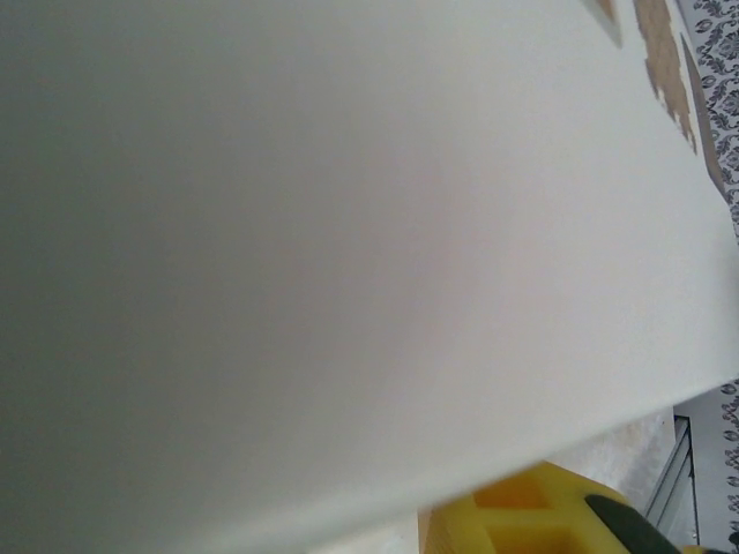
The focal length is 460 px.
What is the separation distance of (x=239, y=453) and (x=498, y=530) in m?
0.04

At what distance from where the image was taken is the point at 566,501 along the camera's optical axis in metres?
0.06

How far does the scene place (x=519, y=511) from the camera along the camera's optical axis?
62 millimetres

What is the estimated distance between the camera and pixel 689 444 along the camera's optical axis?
0.58 metres

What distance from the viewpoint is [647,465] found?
0.44 m

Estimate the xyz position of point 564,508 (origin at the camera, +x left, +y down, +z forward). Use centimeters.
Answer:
(-2.7, 3.1, 6.1)

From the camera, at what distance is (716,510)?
569 millimetres

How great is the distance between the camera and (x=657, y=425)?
0.47 m

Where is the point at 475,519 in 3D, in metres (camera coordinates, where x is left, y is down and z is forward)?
(-0.015, 0.031, 0.059)

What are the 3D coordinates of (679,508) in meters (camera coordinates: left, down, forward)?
(-0.377, 0.270, 0.533)

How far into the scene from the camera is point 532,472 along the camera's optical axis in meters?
0.07

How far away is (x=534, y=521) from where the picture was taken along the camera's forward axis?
60 mm

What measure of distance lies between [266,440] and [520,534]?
0.04 m

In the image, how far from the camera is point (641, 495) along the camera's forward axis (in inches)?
16.68
